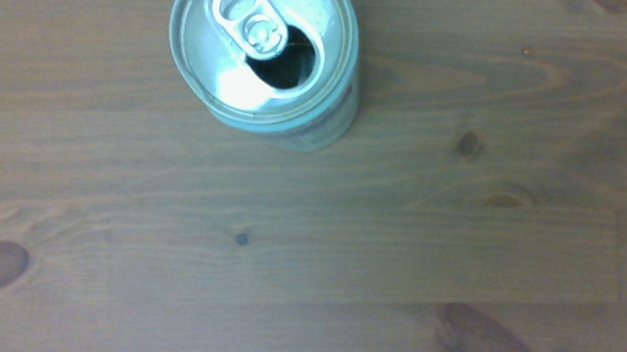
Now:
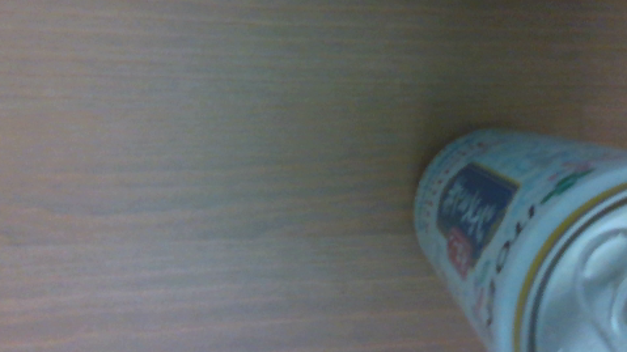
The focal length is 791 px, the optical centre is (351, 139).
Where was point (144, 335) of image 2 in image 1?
[44, 179]
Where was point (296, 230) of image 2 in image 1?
[156, 106]
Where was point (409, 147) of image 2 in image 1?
hidden
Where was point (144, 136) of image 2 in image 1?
[49, 36]
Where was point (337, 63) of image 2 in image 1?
out of view
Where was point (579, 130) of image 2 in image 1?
[363, 38]
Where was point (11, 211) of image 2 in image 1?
out of view
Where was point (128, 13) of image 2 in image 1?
out of view
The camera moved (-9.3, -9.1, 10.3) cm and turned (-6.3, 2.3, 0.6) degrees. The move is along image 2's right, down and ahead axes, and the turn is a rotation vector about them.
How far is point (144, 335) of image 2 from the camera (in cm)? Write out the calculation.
Same point in image 1: (44, 179)
Lens distortion: small
Without the rotation = (44, 179) rotated by (6.3, -2.3, -0.6) degrees = (7, 95)
Shift in y = 95 - 335 = -240 px
Pixels from centre = 95 - 139 = -44 px
Depth = (focal length * move down - pixels from centre * move ahead) / shift = (791 * (-9.1) - (-44) * 10.3) / (-240) = (-7198.1 - (-453.2)) / (-240) = -6744.9 / (-240) = 28.1 cm
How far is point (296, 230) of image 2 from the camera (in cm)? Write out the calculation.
Same point in image 1: (156, 106)
Lens distortion: small
Without the rotation = (156, 106) rotated by (6.3, -2.3, -0.6) degrees = (119, 20)
Shift in y = 20 - 230 = -210 px
Pixels from centre = 20 - 139 = -119 px
Depth = (focal length * move down - pixels from centre * move ahead) / shift = (791 * (-9.1) - (-119) * 10.3) / (-210) = (-7198.1 - (-1225.7)) / (-210) = -5972.4 / (-210) = 28.4 cm
